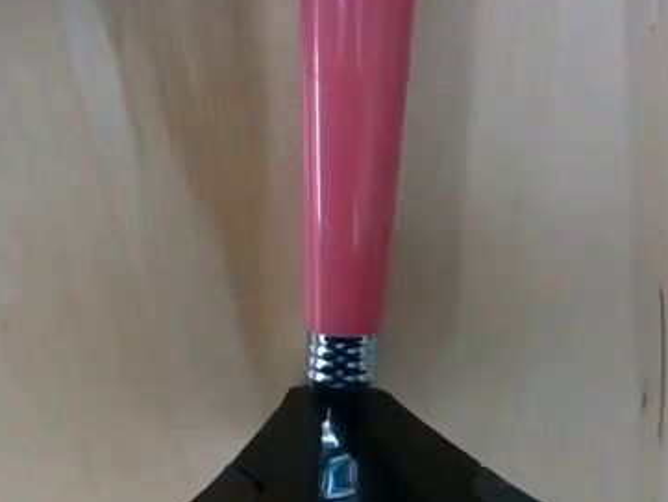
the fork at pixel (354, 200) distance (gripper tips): 4 cm
